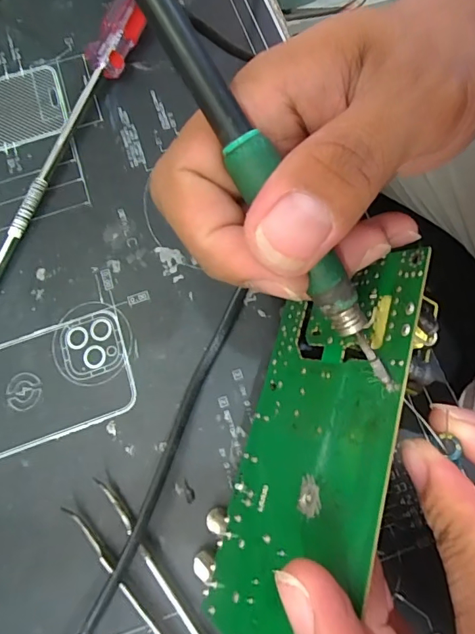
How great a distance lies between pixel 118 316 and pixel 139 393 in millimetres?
36

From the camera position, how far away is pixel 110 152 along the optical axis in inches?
9.05

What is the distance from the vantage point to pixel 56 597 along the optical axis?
7.79 inches

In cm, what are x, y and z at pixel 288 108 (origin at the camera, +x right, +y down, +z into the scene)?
(1.4, -5.9, 12.2)

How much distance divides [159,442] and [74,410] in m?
0.04

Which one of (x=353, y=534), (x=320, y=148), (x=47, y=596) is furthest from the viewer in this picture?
(x=47, y=596)

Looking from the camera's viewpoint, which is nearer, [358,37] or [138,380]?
[358,37]

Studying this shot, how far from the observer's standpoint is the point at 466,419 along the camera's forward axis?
14.2cm

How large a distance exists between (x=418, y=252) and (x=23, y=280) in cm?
17.4

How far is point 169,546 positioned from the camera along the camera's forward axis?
198mm

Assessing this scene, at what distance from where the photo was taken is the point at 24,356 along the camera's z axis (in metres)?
0.21

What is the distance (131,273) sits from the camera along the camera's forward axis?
0.713 feet

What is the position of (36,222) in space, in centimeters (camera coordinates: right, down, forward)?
(-9.8, -4.8, 22.3)

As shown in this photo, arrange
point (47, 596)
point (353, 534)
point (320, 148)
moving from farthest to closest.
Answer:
point (47, 596)
point (353, 534)
point (320, 148)

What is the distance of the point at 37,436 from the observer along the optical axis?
206 millimetres

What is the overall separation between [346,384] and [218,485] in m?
0.08

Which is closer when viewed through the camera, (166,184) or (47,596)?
(166,184)

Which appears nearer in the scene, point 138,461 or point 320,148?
point 320,148

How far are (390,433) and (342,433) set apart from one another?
1.8 centimetres

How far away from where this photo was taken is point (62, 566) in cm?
20.0

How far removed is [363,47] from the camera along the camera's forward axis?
0.386 feet

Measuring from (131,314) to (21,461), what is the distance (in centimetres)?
7.3

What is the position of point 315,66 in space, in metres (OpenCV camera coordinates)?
(0.022, -0.070, 0.119)
